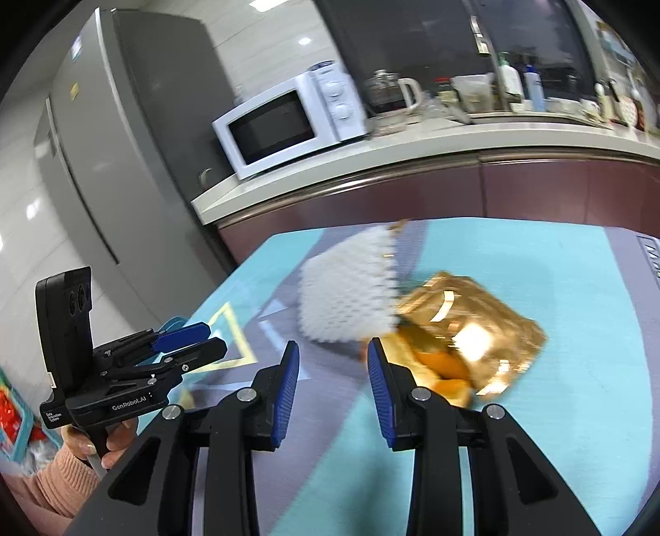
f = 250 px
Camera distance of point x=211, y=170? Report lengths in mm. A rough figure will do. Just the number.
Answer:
735
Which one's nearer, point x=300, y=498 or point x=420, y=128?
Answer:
point x=300, y=498
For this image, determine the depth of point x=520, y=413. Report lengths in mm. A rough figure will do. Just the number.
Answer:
116
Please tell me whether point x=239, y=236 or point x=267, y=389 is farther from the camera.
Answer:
point x=239, y=236
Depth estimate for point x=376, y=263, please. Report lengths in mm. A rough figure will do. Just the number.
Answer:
152
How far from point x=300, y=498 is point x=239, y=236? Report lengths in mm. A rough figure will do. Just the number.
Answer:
692
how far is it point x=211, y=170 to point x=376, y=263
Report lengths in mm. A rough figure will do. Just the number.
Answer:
821
